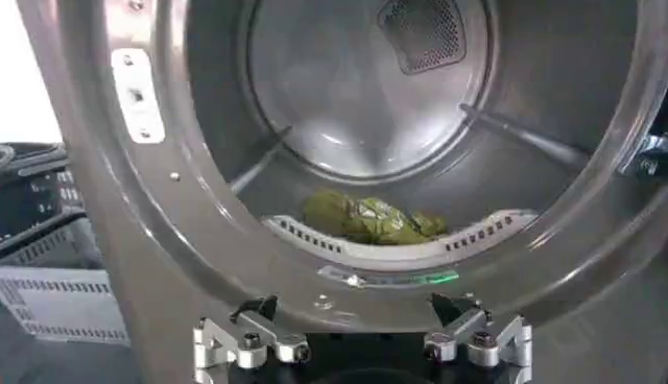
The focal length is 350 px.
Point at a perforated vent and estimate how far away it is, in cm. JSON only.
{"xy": [421, 25], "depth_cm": 5.5}
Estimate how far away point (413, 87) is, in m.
0.058
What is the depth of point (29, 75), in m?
0.066
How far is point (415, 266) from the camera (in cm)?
2.5
